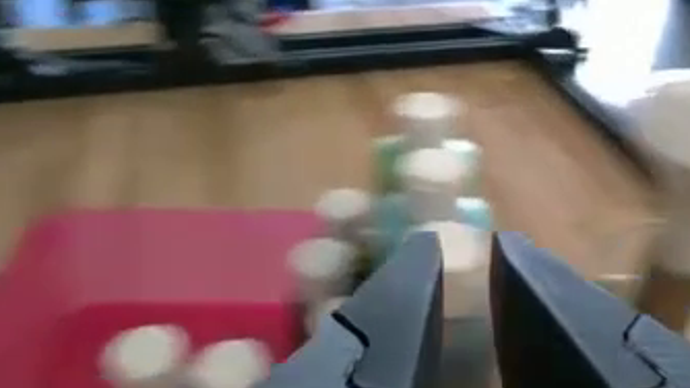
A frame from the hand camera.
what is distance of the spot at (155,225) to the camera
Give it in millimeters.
415 mm.

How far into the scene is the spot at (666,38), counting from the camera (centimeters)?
298.3 cm.

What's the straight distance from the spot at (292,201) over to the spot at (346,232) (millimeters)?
185 mm.

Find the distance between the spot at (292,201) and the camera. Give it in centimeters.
52.8 cm.

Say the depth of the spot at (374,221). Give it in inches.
11.4 in.

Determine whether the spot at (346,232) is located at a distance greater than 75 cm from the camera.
Nope.

